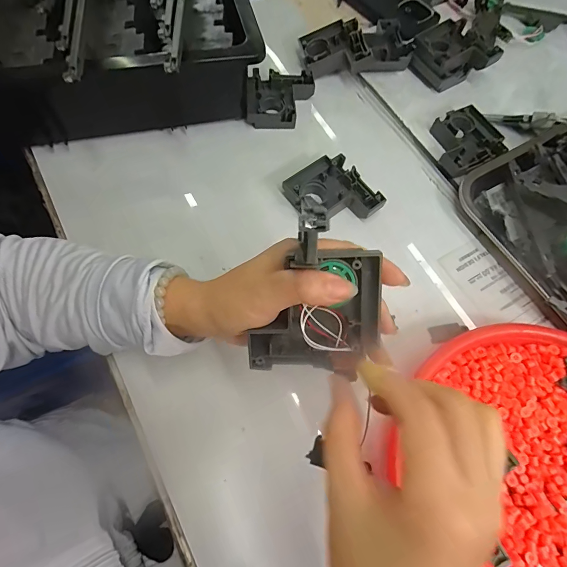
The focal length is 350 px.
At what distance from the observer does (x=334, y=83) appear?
0.459 m

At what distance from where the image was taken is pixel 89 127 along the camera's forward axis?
0.385 m

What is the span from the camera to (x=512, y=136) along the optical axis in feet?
1.481

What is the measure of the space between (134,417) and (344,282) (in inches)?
8.83

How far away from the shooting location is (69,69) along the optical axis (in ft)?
0.939

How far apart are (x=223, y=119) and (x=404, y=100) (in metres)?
0.235

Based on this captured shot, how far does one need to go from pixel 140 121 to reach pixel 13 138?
0.133 metres

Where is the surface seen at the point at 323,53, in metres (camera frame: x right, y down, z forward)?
(0.050, -0.287, 0.440)

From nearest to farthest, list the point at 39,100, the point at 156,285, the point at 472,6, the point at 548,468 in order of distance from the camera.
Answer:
1. the point at 156,285
2. the point at 548,468
3. the point at 39,100
4. the point at 472,6

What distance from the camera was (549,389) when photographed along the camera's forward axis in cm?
30.6

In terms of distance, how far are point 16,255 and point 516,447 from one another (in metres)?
0.431

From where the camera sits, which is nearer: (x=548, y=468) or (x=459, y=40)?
(x=548, y=468)

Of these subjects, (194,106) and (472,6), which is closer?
(194,106)

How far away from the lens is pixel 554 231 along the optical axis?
0.346 metres

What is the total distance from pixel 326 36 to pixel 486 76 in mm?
224

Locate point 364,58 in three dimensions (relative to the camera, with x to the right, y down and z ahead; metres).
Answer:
(0.098, -0.272, 0.426)

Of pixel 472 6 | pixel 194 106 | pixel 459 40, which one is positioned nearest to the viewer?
pixel 194 106

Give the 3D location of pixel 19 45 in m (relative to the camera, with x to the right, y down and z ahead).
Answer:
(-0.246, -0.222, 0.329)

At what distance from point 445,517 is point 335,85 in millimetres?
474

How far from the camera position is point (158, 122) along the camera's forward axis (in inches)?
15.78

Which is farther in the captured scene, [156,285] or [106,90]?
[106,90]

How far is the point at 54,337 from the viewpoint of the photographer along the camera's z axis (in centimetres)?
28.1

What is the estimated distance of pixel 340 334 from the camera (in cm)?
23.7
